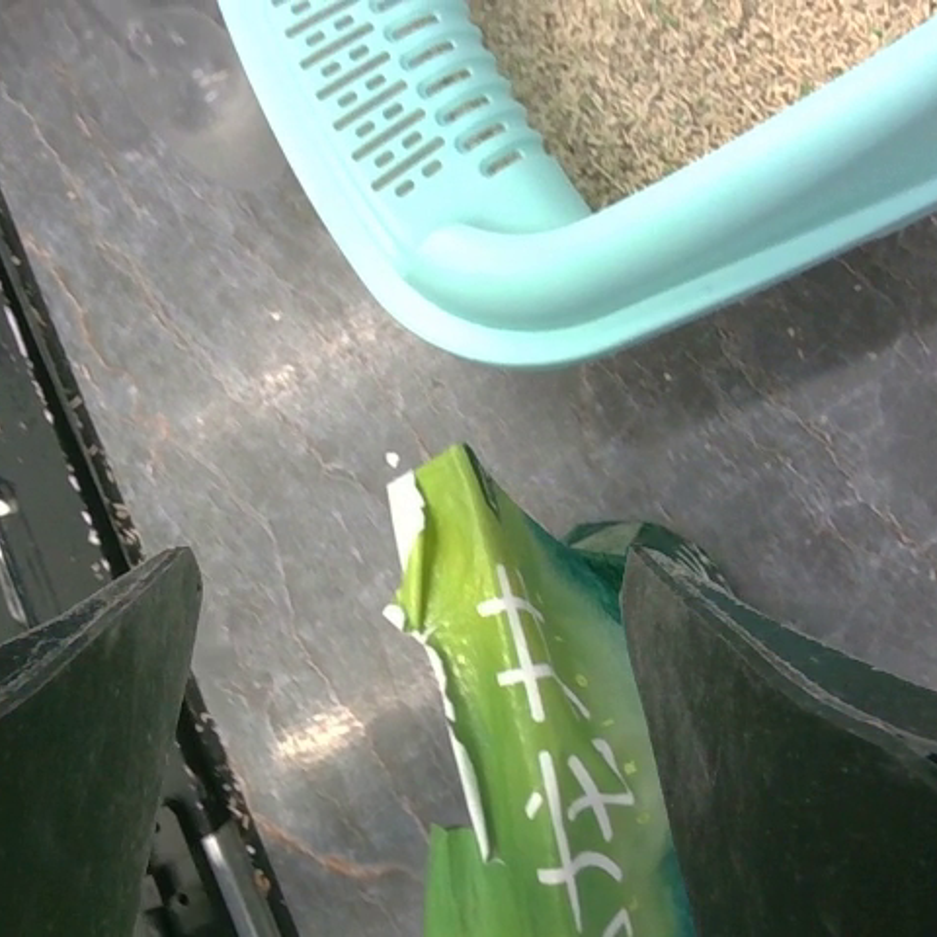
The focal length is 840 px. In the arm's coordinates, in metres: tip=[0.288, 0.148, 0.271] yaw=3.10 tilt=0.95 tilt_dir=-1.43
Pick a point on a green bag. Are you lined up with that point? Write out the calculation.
Green bag: pixel (559, 867)
Spot straight below the gripper: (483, 546)
Offset right in the picture ≈ 0.020 m
Offset up in the picture ≈ -0.076 m
Picture right, in the arm's axes = (cos(yaw), sin(yaw)) = (cos(3.10), sin(3.10)) = (-0.999, 0.042)
Picture up, in the arm's axes = (-sin(yaw), cos(yaw)) = (-0.042, -0.999)
Move = offset right · picture right + offset up · picture up = 0.020 · (-0.999, 0.042) + (-0.076) · (-0.042, -0.999) = (-0.017, 0.077) m
Target = tip + move = (0.288, 0.148) + (-0.017, 0.077) = (0.271, 0.225) m
Distance to move = √((-0.017)² + 0.077²) = 0.079 m
Lined up (within 0.02 m)? 0.079 ≥ 0.02, so no
